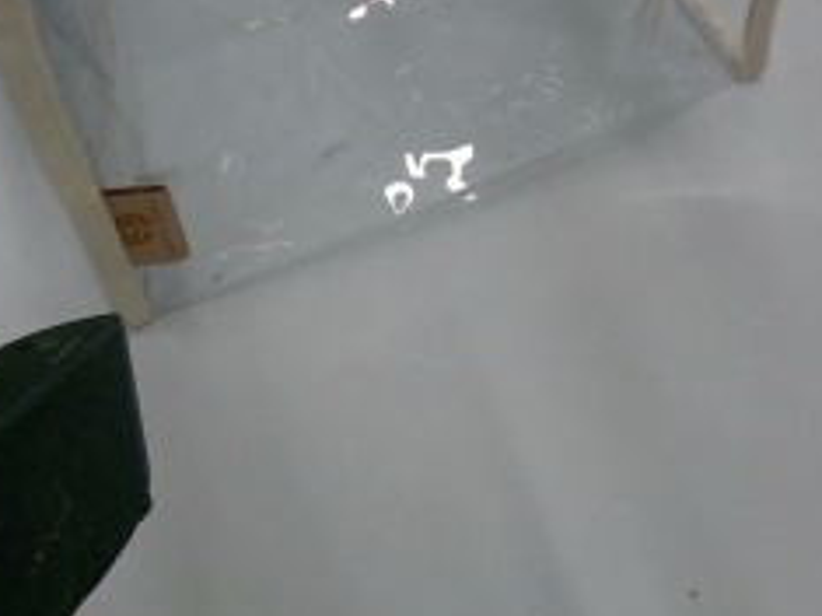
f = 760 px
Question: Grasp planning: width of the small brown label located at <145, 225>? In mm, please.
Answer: Around 18 millimetres, I'd say.

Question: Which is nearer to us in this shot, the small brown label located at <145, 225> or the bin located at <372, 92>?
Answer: It's the small brown label.

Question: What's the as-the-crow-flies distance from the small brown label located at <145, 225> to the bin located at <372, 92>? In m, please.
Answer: approx 0.111 metres

